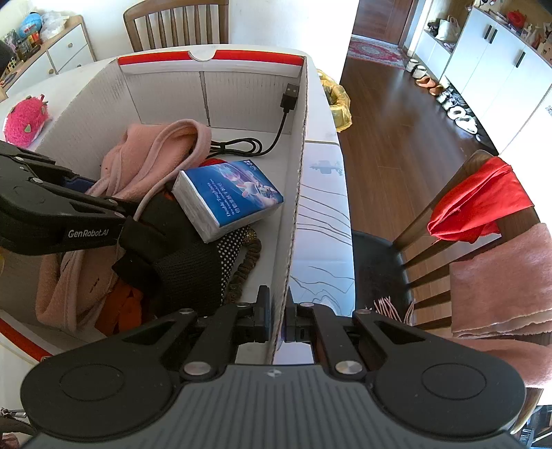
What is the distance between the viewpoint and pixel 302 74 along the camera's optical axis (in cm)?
20.9

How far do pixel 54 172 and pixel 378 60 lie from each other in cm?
258.5

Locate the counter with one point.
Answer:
(324,214)

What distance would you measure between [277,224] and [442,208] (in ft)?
1.098

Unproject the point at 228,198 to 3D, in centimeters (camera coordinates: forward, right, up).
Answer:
(17.6, -3.1, 2.2)

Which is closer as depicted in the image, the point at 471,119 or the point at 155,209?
the point at 155,209

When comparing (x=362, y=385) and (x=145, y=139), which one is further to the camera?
(x=145, y=139)

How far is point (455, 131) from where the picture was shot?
149.1 cm

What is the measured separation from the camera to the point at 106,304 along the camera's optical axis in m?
0.169

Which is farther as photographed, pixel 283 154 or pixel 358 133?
pixel 358 133

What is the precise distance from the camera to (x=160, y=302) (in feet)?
0.533

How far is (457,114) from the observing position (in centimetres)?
150.9

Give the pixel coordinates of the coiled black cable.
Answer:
[242,147]

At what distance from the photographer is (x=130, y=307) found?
0.559 feet

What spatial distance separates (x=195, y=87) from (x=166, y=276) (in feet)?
0.672

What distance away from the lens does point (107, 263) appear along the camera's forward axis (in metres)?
0.170

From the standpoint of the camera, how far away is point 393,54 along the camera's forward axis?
6.573 feet

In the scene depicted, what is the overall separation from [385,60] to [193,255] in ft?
8.618

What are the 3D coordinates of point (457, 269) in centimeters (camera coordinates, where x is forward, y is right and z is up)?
(37.2, 32.7, -6.8)
